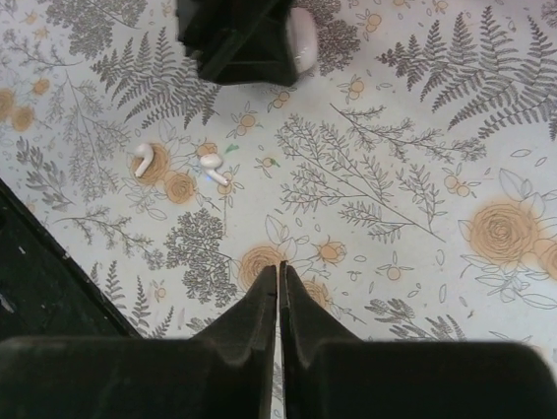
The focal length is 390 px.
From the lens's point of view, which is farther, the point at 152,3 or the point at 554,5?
the point at 152,3

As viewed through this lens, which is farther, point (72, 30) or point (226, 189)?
point (72, 30)

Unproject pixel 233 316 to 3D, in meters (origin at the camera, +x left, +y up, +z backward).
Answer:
(0.011, -0.026, -0.092)

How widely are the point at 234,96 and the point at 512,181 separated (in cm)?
22.9

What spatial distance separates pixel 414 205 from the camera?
0.913 ft

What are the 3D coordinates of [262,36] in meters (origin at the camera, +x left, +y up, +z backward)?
(0.010, 0.111, -0.253)

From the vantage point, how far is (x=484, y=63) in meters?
0.29

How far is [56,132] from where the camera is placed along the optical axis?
39.4 cm

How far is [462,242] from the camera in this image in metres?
0.26

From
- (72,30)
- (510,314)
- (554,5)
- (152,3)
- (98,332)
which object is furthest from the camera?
(72,30)

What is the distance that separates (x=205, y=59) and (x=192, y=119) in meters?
0.10

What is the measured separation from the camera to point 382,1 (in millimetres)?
322

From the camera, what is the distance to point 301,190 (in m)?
0.30

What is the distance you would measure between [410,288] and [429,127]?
0.12 m

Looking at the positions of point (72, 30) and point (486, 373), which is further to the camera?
point (72, 30)

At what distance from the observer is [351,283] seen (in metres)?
0.28

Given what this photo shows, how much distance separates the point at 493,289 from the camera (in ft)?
0.83

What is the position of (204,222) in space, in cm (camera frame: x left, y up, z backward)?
(6.2, -1.1, -32.4)

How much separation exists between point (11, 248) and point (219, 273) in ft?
0.76

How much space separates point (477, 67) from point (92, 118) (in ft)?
1.14

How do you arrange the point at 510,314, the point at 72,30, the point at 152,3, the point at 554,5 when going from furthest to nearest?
the point at 72,30 → the point at 152,3 → the point at 554,5 → the point at 510,314

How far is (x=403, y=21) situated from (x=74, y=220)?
0.34m

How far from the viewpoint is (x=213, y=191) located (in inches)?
12.91
